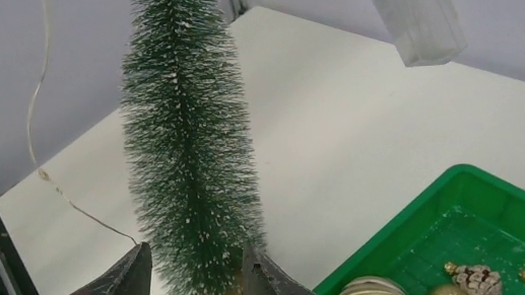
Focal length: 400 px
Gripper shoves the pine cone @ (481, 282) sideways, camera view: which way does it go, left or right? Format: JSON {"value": "right"}
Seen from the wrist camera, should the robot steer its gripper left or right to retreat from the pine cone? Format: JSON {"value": "left"}
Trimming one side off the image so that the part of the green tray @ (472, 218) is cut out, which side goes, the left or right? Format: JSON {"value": "right"}
